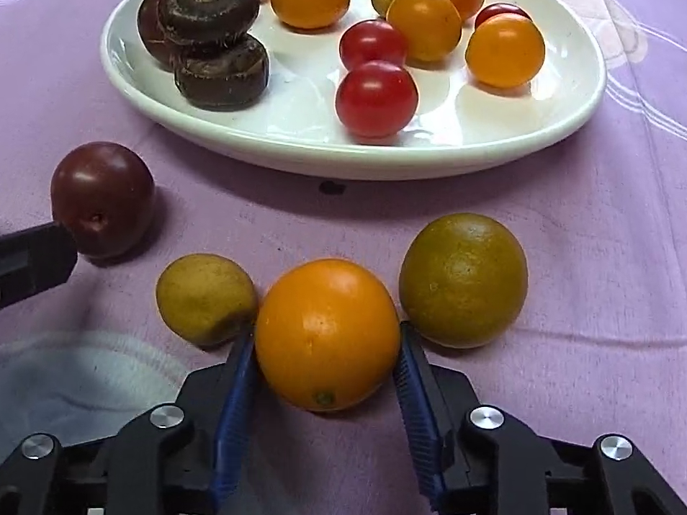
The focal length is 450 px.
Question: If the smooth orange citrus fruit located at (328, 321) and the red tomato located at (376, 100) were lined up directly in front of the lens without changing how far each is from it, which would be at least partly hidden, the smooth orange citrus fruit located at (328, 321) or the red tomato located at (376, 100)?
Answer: The red tomato

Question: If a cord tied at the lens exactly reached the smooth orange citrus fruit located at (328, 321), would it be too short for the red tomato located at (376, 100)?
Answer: Yes

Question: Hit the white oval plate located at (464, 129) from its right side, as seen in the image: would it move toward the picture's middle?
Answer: Yes

